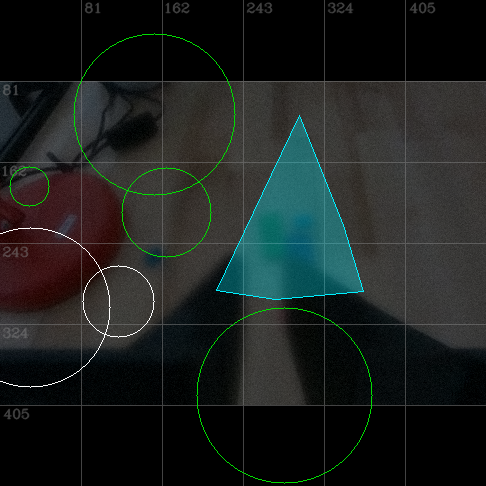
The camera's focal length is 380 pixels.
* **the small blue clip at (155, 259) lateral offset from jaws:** left: 7cm
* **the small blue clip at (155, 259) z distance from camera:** 33cm
